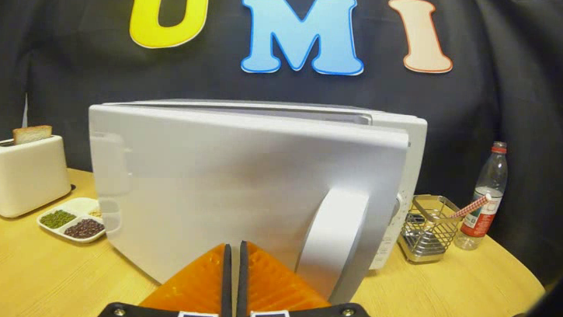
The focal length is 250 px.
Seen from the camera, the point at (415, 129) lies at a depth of 10 inches.
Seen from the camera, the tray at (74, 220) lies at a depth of 13 inches.
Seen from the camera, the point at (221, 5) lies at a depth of 25 inches.
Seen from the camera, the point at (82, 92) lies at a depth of 25 inches.
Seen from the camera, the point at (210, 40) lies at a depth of 25 inches.
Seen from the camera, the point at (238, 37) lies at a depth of 25 inches.
